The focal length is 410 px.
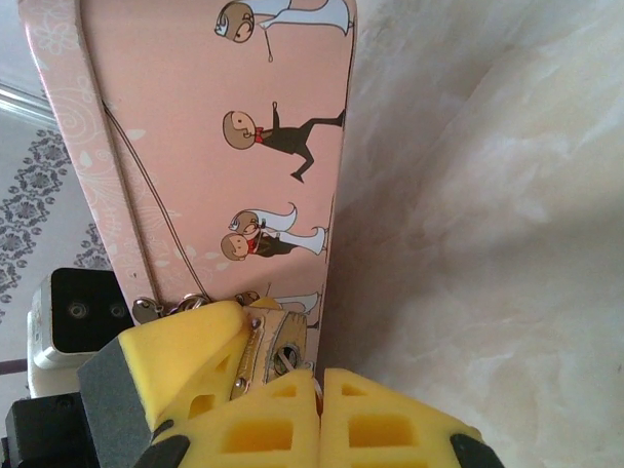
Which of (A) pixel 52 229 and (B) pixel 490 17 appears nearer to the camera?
(B) pixel 490 17

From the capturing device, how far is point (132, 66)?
3.57 inches

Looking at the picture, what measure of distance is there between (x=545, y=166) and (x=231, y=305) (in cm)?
12.6

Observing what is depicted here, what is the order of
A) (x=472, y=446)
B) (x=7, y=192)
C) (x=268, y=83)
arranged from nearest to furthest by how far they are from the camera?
(x=472, y=446)
(x=268, y=83)
(x=7, y=192)

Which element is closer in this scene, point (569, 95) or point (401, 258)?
point (569, 95)

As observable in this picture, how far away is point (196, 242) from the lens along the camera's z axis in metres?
0.121

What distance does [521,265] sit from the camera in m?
0.149

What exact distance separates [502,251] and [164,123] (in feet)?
0.430

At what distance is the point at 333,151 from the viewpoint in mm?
110

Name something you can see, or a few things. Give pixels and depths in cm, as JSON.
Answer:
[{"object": "padlock", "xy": [273, 343], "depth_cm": 11.9}]

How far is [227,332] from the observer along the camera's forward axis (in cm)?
11.7

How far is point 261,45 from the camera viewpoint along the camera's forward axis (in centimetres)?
9.1

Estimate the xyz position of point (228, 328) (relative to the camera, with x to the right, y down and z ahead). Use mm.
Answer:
(-24, 28, 117)

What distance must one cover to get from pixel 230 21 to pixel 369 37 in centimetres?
32.3

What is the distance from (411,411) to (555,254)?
0.320ft

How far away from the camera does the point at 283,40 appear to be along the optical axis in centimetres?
9.1

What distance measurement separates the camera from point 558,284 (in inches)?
5.23

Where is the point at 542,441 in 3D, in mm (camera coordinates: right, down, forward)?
(71, 64, 122)
